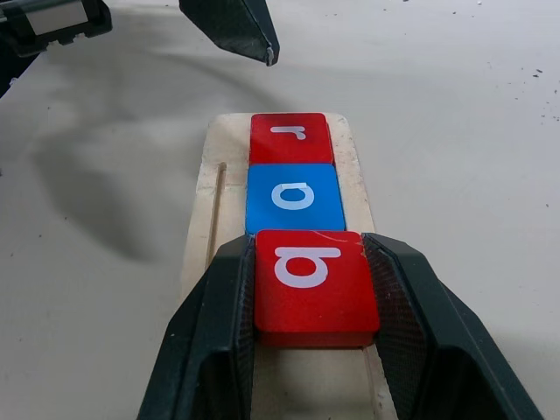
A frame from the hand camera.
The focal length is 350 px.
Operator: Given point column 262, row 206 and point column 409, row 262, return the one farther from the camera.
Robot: point column 262, row 206
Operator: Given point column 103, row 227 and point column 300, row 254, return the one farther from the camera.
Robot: point column 103, row 227
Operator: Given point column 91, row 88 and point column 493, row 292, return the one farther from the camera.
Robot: point column 91, row 88
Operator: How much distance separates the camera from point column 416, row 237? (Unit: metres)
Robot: 0.117
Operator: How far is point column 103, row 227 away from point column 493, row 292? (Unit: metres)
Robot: 0.130
